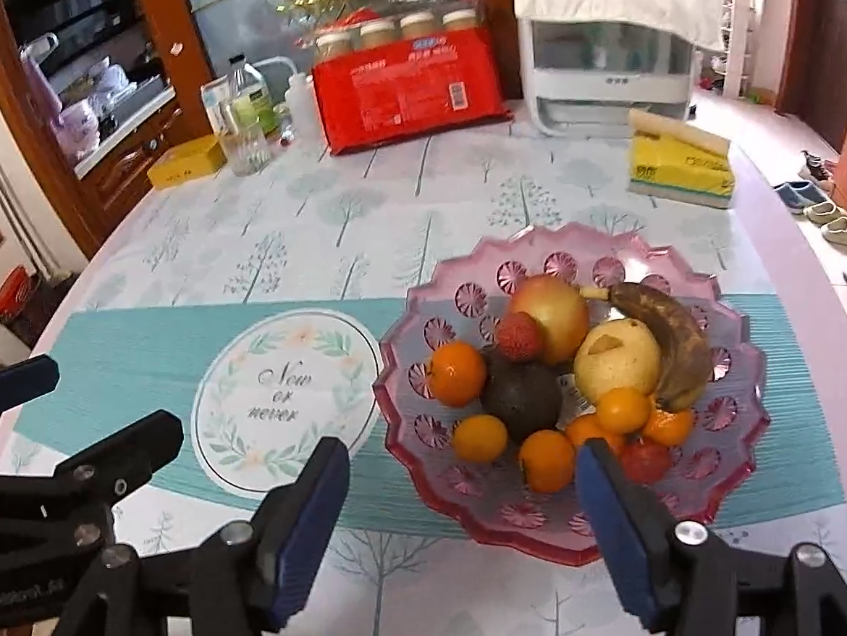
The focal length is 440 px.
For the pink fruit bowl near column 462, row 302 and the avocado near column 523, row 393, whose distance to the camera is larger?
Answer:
the pink fruit bowl
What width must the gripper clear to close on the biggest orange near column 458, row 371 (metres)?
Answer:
0.039 metres
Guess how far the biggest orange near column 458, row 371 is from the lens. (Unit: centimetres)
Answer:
28.8 centimetres
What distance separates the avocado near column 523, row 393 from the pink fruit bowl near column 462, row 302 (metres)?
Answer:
0.102 metres
